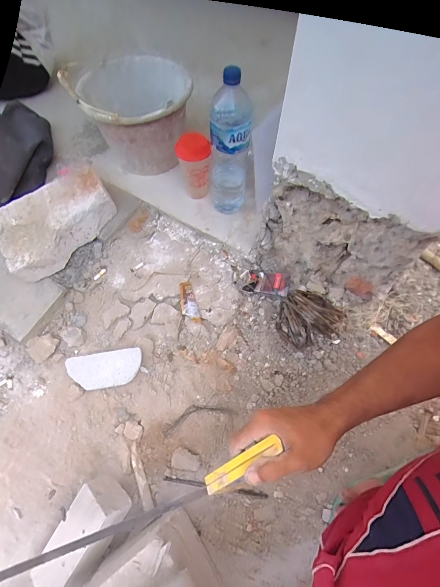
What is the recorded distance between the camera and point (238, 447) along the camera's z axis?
366 millimetres

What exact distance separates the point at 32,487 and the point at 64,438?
0.324 ft

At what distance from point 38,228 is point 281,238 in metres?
0.540

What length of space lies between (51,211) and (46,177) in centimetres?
17.1

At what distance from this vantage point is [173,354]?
0.648 m

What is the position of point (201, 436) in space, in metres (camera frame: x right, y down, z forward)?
(-0.038, 0.291, 0.597)

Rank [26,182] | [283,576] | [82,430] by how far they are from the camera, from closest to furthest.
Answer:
[283,576], [82,430], [26,182]

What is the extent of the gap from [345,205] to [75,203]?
1.884 ft

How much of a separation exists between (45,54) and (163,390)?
999mm

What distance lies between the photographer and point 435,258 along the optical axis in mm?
690

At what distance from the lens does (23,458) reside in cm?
59.3

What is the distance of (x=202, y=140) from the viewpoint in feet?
2.158

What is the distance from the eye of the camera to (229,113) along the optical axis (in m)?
0.552

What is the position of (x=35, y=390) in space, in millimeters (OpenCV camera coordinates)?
(-402, 210, 640)

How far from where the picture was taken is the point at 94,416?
617mm

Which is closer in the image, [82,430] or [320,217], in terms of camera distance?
[320,217]

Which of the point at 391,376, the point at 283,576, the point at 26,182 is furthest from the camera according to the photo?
the point at 26,182

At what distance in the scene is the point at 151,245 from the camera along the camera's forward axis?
0.743 metres

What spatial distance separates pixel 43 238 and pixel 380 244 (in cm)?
68.1

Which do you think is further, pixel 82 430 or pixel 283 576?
pixel 82 430

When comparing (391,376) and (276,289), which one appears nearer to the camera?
(391,376)

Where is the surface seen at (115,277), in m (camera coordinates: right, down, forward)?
(-0.257, -0.040, 0.724)

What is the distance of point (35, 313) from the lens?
0.668 m
